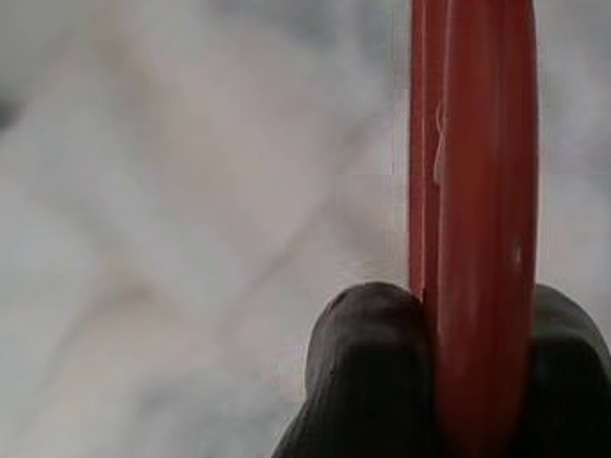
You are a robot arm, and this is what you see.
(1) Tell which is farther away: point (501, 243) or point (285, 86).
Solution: Point (285, 86).
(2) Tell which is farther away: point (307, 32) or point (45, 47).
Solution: Point (45, 47).
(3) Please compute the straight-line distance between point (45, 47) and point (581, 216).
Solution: Around 580 millimeters.
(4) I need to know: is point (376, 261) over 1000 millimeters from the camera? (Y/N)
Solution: N.
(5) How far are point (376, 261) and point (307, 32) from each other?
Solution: Around 210 millimeters.
